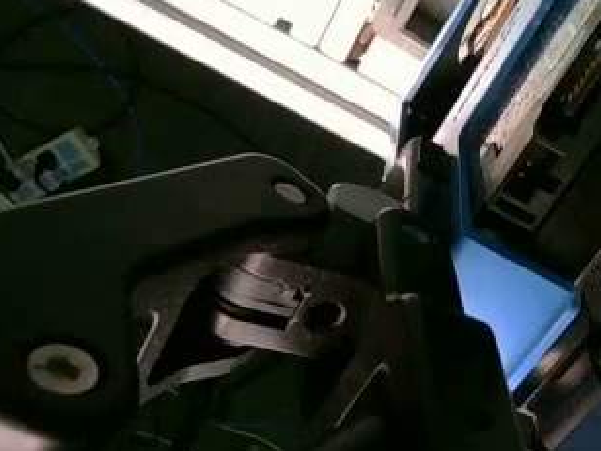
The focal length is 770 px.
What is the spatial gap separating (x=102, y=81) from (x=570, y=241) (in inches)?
51.39

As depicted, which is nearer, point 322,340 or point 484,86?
point 322,340

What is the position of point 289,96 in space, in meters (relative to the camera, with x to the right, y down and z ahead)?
(-0.004, -0.070, 0.431)

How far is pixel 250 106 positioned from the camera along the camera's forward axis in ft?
4.359

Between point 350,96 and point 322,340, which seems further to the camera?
point 350,96

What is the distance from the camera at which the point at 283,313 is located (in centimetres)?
10.8

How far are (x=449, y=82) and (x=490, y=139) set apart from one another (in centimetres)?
6.3

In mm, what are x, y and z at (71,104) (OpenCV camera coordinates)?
(-380, -202, 1383)

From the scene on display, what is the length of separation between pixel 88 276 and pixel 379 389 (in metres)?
0.035

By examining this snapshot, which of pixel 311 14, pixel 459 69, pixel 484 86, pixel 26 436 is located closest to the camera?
pixel 26 436

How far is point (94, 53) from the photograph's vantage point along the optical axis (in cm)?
133.7

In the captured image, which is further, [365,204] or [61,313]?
[365,204]

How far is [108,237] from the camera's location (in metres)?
0.091

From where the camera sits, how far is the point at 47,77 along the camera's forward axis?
1.370 meters

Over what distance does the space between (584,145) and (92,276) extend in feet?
0.264

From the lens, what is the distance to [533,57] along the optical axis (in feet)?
0.456

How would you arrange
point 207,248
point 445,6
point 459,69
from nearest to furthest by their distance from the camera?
point 207,248
point 459,69
point 445,6

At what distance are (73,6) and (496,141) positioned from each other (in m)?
1.277

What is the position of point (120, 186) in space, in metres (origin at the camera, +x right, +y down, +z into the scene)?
(-0.022, -0.005, 0.100)

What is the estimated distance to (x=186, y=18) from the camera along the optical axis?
0.425 meters

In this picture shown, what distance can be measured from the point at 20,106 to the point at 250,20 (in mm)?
1082

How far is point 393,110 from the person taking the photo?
42.5 centimetres

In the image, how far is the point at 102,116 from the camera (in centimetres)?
138.2
